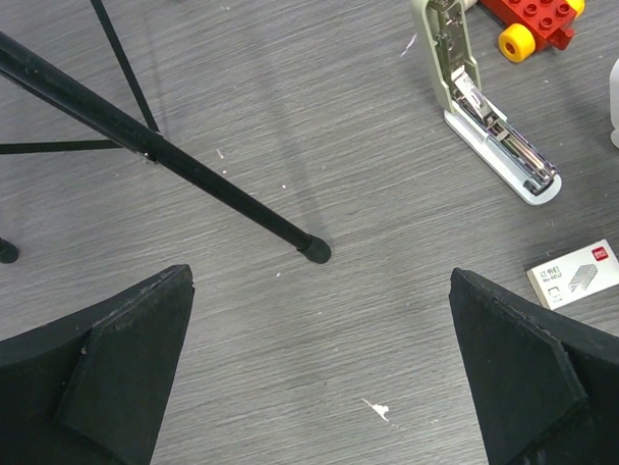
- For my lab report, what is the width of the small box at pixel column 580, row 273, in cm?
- Approximately 3.0 centimetres
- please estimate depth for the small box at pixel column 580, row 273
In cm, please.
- Approximately 29.8 centimetres
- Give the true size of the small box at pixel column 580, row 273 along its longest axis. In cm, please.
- Approximately 5.8 centimetres
